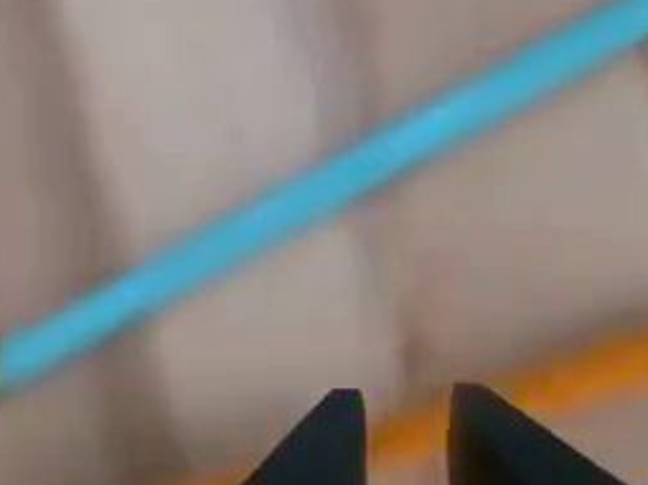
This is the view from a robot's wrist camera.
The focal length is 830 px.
Q1. What's the distance from my viewpoint to the teal pencil @ (x=435, y=123) (inches)?
A1. 5.1 inches.

Q2. Looking at this photo, what's the depth of pixel (x=448, y=34) (inches)?
A2. 5.2 inches.

Q3. distance from camera to pixel (x=82, y=300) (inches)?
A3. 5.4 inches.

